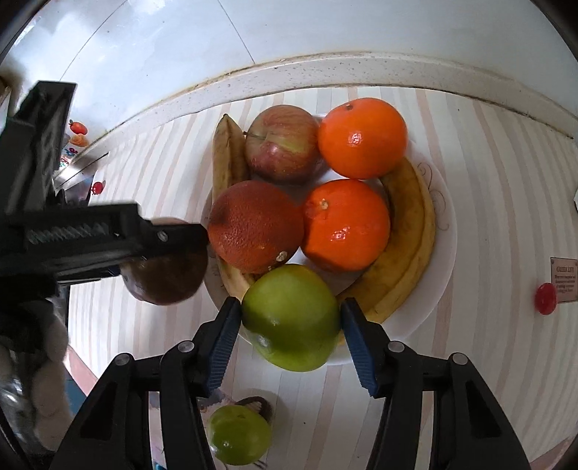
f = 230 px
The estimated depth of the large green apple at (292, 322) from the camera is 91 mm.
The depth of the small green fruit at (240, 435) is 120 mm.
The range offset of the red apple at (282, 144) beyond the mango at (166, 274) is 27 mm.
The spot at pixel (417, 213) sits 134 mm from the camera.
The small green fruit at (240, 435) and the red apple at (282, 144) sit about 217 mm from each other.
